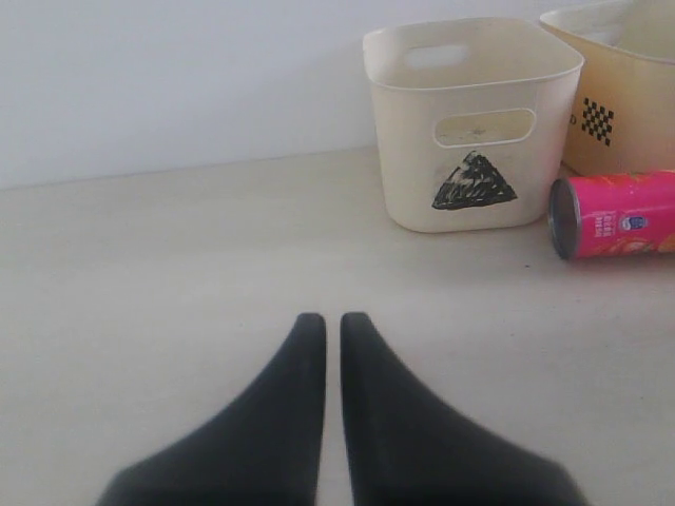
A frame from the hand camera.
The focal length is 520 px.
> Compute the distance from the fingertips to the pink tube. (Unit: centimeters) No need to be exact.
32 centimetres
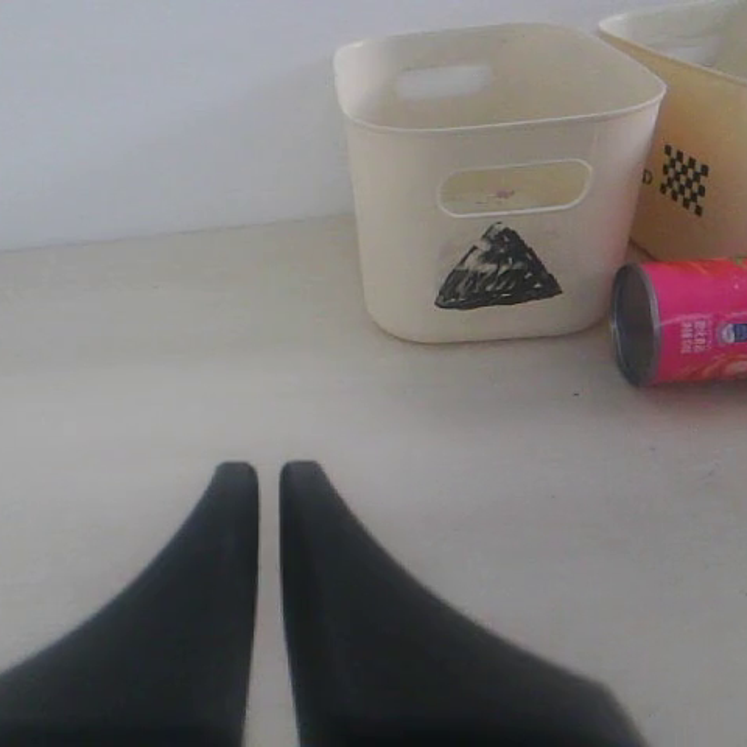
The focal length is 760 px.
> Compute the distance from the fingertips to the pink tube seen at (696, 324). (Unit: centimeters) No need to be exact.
32 centimetres
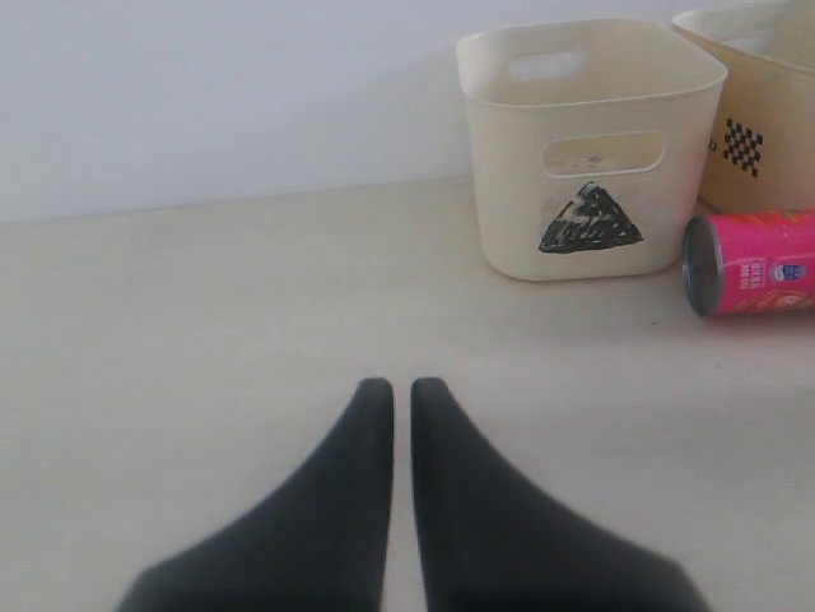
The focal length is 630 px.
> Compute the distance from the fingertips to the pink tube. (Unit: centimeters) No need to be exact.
32 centimetres
